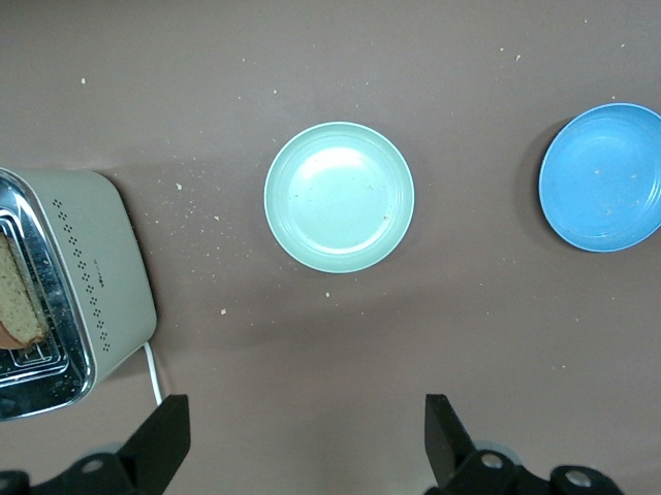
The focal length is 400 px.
The distance from the camera to point <225, 153> is 53.6 centimeters.
Measured point to point, point <120, 28> and point <496, 440> are 79.3 centimeters apart.
Taking depth into account, point <75, 26> and point <576, 65> are 65.1 centimeters apart.
The vector from point <225, 153> to point <321, 105> has a length of 14.3 centimeters.
Of point <120, 28> and point <5, 355>, the more distant from the viewpoint is point <120, 28>.
